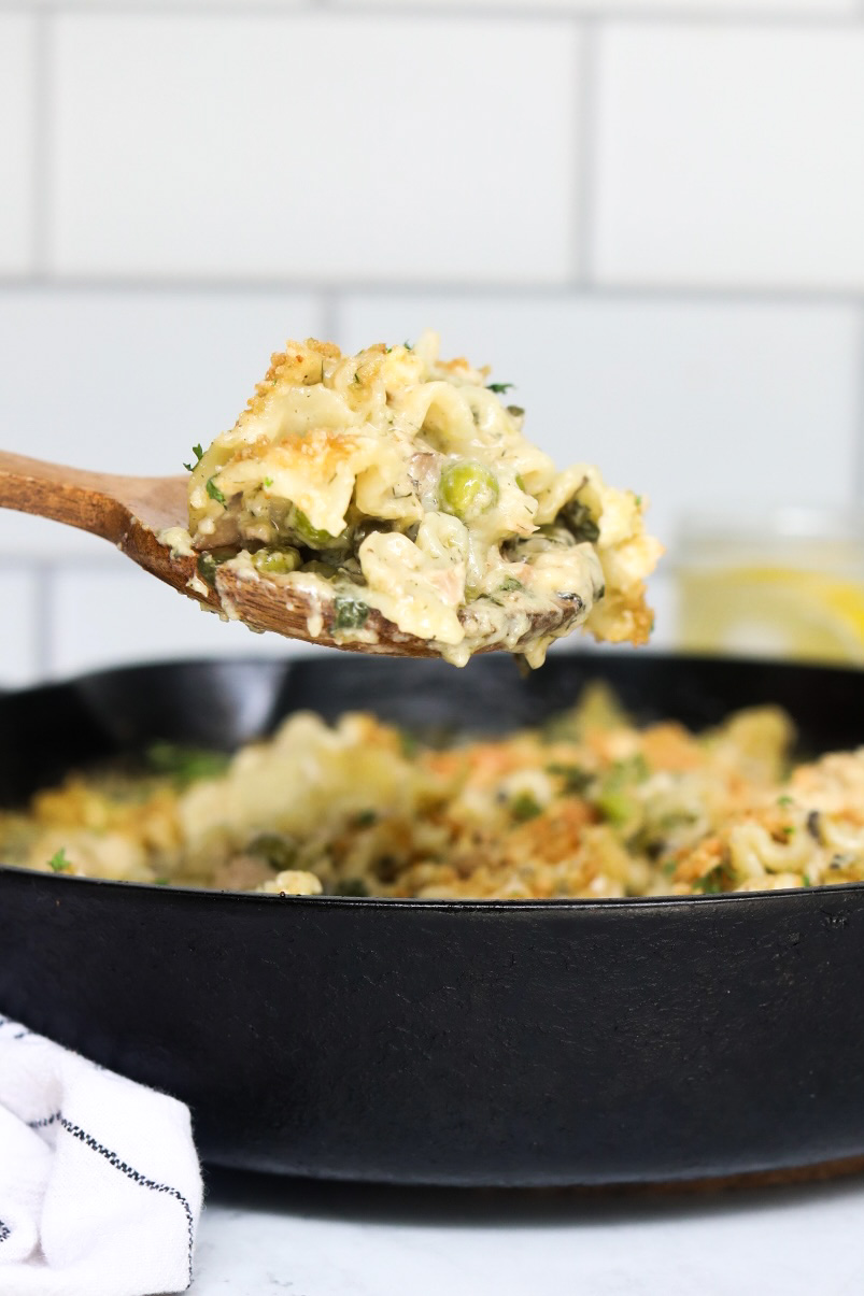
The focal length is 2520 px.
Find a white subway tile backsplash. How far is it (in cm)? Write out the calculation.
Location: (315, 150)
Edges: (55, 145), (576, 150)
Size in pixels = sqrt((576 - 55)^2 + (150 - 145)^2) = 521 px
Real size: about 15.2 cm
Distance from the camera = focal length * real size / size in pixels = 2520 * 15.2 / 521 = 73.5 cm
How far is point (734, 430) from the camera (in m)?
0.754
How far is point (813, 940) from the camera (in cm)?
44.7
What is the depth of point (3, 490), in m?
0.492
